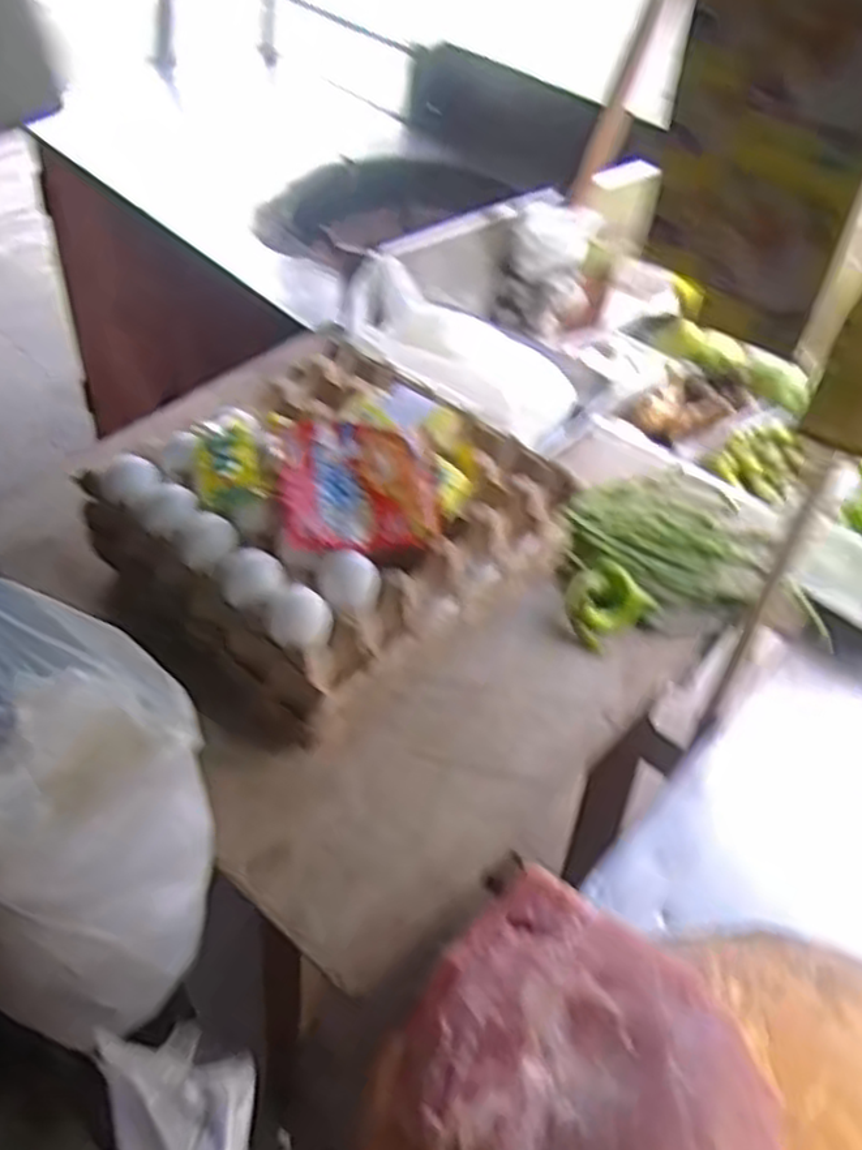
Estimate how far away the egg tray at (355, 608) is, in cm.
75.9
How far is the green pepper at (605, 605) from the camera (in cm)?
77.7
